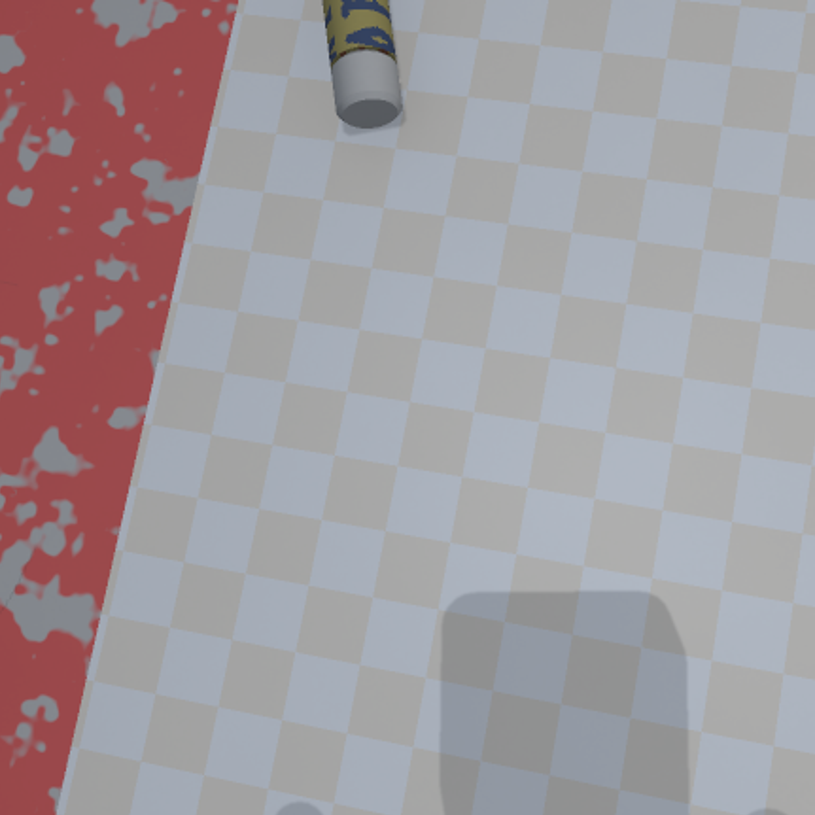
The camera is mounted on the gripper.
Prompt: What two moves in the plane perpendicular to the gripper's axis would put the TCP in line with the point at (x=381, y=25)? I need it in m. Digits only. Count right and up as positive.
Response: [-0.02, 0.11]

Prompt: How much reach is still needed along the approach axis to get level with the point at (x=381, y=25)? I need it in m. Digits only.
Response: 0.09

